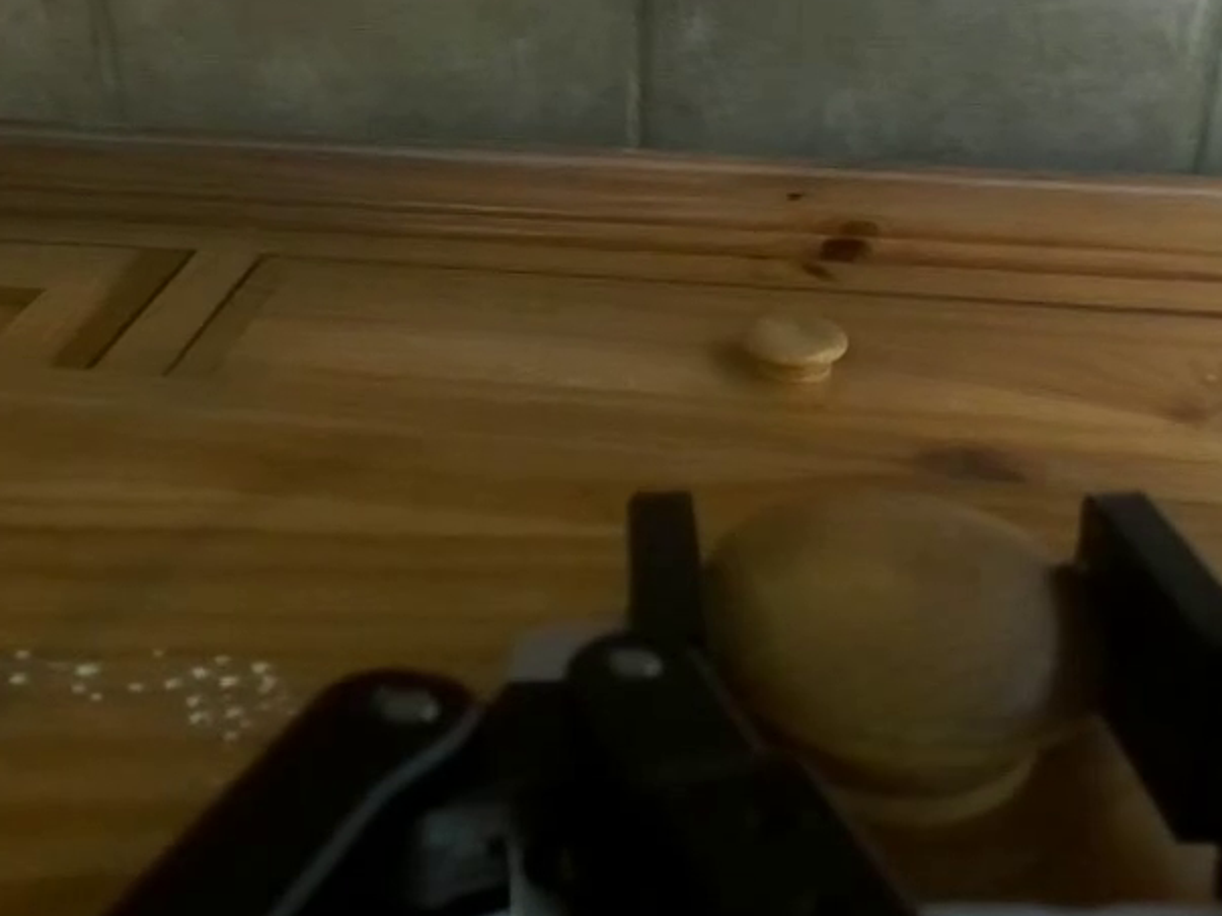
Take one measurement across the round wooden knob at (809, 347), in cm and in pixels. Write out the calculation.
True size ~ 4.5 cm
Edge pixels: (742, 347), (848, 347)
Size in pixels = 848 - 742 = 106 px
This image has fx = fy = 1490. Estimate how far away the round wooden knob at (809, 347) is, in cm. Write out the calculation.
Distance from the camera = focal length * true size / size in pixels = 1490 * 4.5 / 106 = 63.3 cm
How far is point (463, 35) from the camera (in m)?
0.825
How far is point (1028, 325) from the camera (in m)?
0.675
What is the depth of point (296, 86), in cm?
84.9
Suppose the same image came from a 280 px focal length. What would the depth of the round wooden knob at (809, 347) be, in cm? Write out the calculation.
Distance from the camera = focal length * true size / size in pixels = 280 * 4.5 / 106 = 11.9 cm
